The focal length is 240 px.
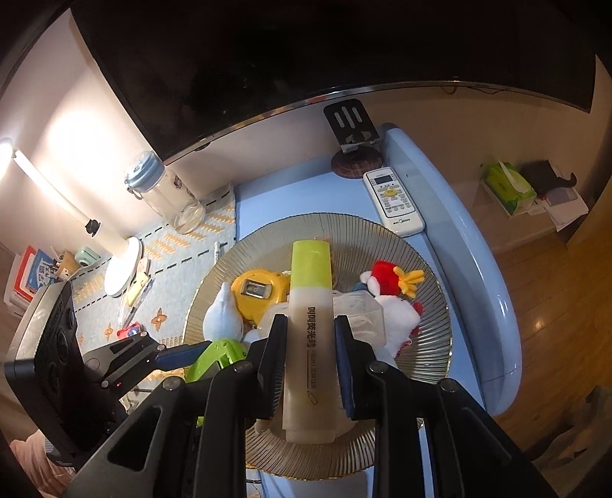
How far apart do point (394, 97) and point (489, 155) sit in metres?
0.33

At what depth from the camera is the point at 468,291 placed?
20.2 cm

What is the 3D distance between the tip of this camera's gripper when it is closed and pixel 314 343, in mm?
18

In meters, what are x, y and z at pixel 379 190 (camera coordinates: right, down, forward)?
(0.100, -0.104, 0.323)

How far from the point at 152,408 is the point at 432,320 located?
0.677 feet

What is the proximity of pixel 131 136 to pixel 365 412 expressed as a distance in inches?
19.66

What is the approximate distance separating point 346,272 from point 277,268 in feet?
0.27

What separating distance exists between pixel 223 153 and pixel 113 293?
0.39m

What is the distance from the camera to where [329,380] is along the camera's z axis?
10.4 cm

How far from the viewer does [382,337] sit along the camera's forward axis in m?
0.17

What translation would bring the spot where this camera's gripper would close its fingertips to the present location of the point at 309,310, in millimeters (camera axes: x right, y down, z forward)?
(-2, -11, -9)

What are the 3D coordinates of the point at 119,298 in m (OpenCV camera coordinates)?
(-0.428, 0.081, 0.399)

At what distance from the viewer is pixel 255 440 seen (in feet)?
0.56

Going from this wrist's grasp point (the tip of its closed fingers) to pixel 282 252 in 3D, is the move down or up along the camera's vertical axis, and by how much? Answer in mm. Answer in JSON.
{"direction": "up", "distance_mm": 48}

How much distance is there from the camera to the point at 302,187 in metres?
0.39

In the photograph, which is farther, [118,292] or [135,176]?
[118,292]

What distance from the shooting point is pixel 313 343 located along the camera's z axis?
0.364ft

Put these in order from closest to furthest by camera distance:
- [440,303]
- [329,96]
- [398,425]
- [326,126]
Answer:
[398,425] → [440,303] → [329,96] → [326,126]

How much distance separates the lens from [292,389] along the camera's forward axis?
102mm

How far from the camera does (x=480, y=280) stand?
0.18 metres

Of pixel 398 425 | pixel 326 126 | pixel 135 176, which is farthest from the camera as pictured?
pixel 326 126

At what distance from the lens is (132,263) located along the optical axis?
0.41m

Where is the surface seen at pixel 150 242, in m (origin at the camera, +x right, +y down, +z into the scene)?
(-0.362, -0.044, 0.448)

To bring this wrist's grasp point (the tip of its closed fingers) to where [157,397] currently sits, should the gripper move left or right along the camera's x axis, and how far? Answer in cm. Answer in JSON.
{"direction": "left", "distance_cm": 5.2}

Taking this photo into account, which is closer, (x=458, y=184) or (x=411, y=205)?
(x=411, y=205)

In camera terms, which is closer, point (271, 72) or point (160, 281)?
point (271, 72)

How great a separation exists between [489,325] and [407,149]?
0.23 metres
